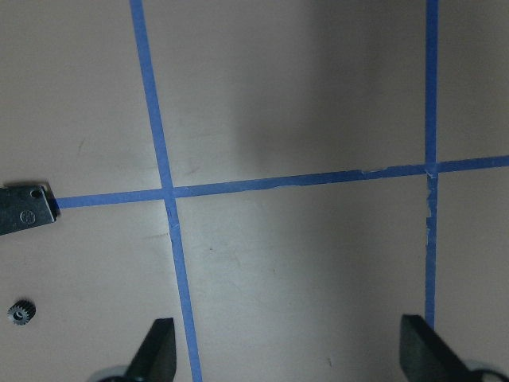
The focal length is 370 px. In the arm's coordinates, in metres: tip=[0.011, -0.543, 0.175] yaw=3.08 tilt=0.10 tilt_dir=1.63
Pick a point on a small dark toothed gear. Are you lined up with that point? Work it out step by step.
Small dark toothed gear: at (21, 312)
Where the gripper would land: (268, 212)
Offset right in the picture ≈ -0.240 m
Offset up in the picture ≈ -0.092 m
Picture right, in the arm's axes = (cos(yaw), sin(yaw)) = (cos(3.08), sin(3.08)) = (-0.998, 0.062)
Picture up, in the arm's axes = (-sin(yaw), cos(yaw)) = (-0.062, -0.998)
Move = offset right * picture right + offset up * picture up = -0.240 * (-0.998, 0.062) + (-0.092) * (-0.062, -0.998) = (0.245, 0.077) m
Target = tip + move = (0.011, -0.543) + (0.245, 0.077) = (0.256, -0.466) m
Distance to move = sqrt(0.245^2 + 0.077^2) = 0.257 m
Lined up (within 0.02 m)? 0.257 >= 0.02, so no
